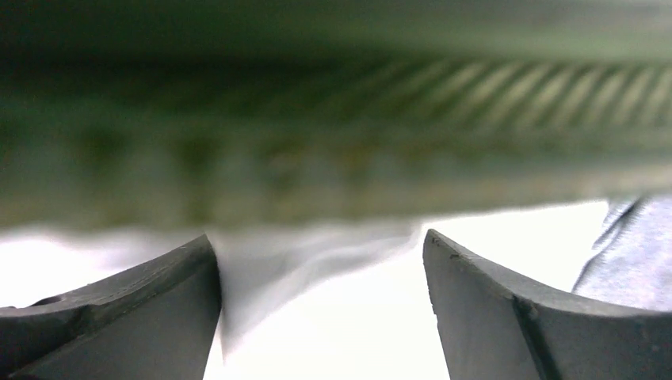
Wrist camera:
Prompt: I'd like the distance from the camera to point (49,176). Answer in cm. Answer in JSON.
Response: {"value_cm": 11.7}

Prompt: Depth ordering question: point (169,126) in front of point (479,299) relative to the camera? Answer in JSON.
Response: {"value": false}

Prompt: If I drew a straight line from point (108,67) to point (479,299), how long would it be (cm)? Answer in JSON.
Response: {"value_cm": 13.1}

Prompt: What depth would a depth sensor at the camera report for point (255,119) (cm)? Answer in JSON.
Response: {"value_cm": 13.3}

